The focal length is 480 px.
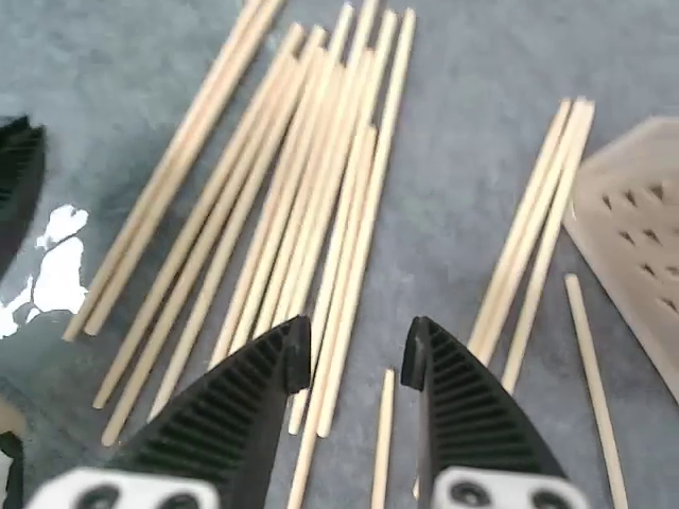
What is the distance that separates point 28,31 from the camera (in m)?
0.22

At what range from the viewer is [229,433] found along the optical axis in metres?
0.09

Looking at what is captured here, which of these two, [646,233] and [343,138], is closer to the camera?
[646,233]

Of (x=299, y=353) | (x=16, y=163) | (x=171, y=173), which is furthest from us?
(x=171, y=173)

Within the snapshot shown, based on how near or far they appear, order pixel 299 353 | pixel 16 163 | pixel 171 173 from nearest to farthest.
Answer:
1. pixel 299 353
2. pixel 16 163
3. pixel 171 173

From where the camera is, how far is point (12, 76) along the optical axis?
0.22 metres

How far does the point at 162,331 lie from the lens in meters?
0.21

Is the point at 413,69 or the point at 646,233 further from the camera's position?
the point at 413,69

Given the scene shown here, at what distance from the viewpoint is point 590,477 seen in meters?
0.22

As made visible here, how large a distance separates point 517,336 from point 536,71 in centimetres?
12.3

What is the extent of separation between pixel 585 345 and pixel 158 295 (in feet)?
0.64

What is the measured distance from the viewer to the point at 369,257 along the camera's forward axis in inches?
8.66

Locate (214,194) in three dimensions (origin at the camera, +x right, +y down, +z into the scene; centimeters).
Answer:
(-6.1, -2.7, 21.5)

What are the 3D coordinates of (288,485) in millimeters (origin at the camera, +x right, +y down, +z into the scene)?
(-28, 105, 218)

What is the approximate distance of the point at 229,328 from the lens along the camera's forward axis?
212mm

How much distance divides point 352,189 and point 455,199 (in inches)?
1.89

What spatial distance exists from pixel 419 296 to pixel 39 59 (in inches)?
8.03

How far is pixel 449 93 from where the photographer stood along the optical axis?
0.22 metres

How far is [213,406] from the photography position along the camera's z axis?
3.68 inches

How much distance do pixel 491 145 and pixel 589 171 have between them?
44 millimetres

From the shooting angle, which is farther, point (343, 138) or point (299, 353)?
point (343, 138)

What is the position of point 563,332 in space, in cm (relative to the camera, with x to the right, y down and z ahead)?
(9.9, 3.6, 22.3)

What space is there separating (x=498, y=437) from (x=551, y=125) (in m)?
0.18
